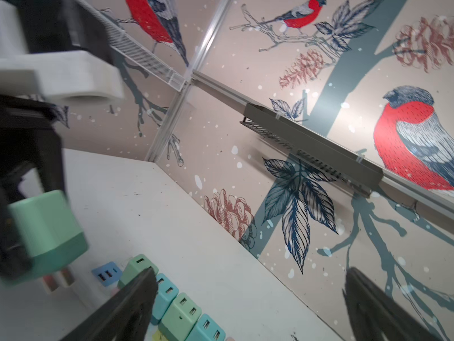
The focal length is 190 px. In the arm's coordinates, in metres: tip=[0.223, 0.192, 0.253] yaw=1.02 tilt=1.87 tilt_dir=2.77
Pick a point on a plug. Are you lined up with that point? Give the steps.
Plug: at (46, 230)
Where the gripper would land, going straight down: below the picture
Offset right in the picture ≈ -0.112 m
Offset up in the picture ≈ 0.026 m
Picture right, in the arm's axes = (cos(yaw), sin(yaw)) = (cos(1.02), sin(1.02)) = (0.523, 0.852)
Picture up, in the arm's axes = (-sin(yaw), cos(yaw)) = (-0.852, 0.523)
Move = offset right × picture right + offset up × picture up = -0.112 × (0.523, 0.852) + 0.026 × (-0.852, 0.523) = (-0.081, -0.082) m
New position = tip + move = (0.223, 0.192) + (-0.081, -0.082) = (0.142, 0.110) m
Length of the move = √((-0.081)² + (-0.082)²) = 0.115 m
Lined up (within 0.02 m)? 0.115 ≥ 0.02, so no
